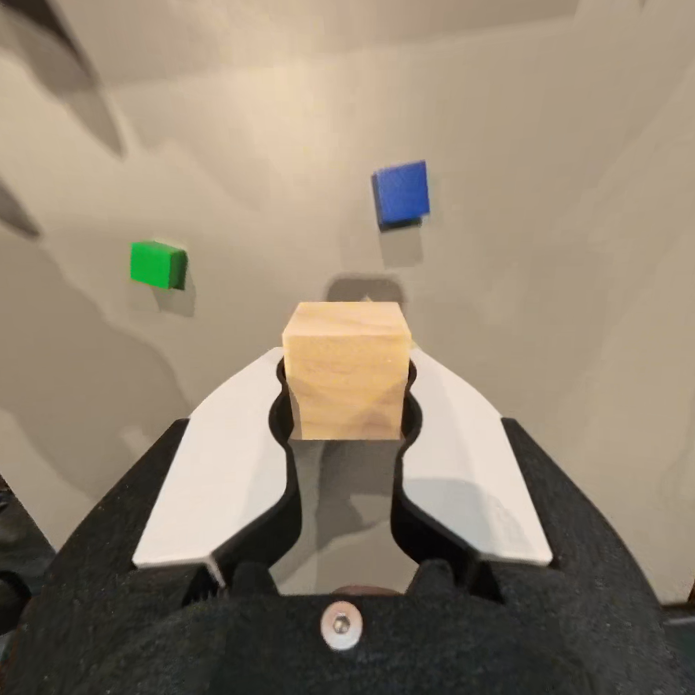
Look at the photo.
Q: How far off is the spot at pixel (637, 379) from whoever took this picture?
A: 25.5 cm
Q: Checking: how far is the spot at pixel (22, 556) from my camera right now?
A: 127.7 cm
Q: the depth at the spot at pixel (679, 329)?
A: 24.3 cm
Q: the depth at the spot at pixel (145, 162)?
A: 19.9 cm
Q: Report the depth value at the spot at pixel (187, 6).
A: 17.9 cm
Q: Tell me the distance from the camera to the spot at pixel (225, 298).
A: 22.4 cm
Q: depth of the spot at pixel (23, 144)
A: 19.4 cm
